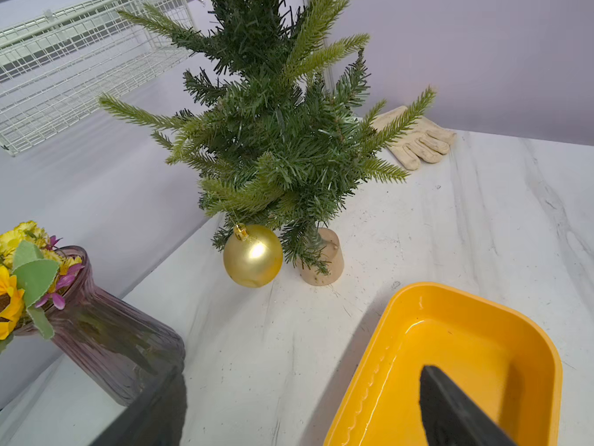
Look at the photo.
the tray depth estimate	0.381 m
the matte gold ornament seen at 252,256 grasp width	0.055 m
